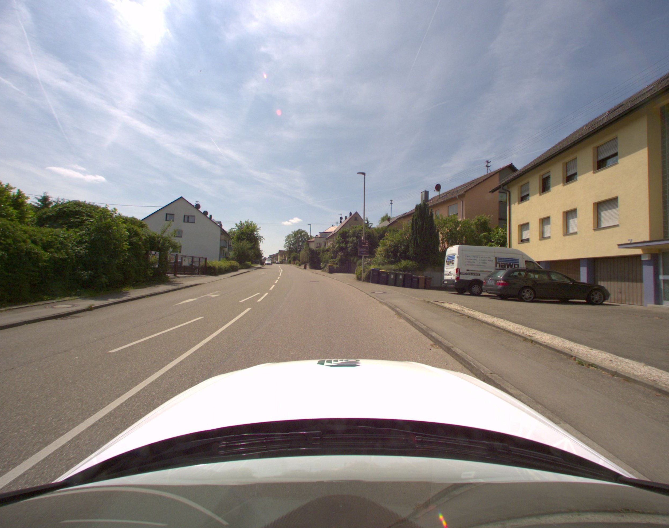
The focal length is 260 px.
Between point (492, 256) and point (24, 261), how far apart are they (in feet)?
65.9

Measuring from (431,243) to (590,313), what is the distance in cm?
1135

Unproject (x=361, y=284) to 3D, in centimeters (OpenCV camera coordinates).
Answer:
(186, 139, 1772)

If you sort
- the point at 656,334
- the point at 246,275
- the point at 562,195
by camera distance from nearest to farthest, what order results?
the point at 656,334, the point at 562,195, the point at 246,275

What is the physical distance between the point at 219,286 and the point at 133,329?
39.5 ft

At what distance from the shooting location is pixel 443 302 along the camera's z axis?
911cm

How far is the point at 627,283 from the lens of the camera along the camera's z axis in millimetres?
11471

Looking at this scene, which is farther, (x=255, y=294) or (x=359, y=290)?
(x=359, y=290)

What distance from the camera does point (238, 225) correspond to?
171ft

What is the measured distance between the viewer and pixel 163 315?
8262 mm

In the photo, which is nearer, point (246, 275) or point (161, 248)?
point (161, 248)

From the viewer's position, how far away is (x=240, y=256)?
141 feet

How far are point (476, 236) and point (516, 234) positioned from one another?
9.87 feet

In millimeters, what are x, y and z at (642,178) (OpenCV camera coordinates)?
(12552, -3448, 10488)

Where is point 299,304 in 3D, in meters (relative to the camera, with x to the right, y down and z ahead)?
(-1.34, 1.52, 9.92)

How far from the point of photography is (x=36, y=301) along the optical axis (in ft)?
30.9

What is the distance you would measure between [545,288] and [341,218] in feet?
185

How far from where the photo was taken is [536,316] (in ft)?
23.4

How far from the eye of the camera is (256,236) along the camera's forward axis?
52.7 m

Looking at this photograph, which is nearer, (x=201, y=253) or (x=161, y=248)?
(x=161, y=248)

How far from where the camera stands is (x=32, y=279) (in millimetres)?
9426

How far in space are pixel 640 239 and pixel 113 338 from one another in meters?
18.2

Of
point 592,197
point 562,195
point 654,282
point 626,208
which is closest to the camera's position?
point 654,282
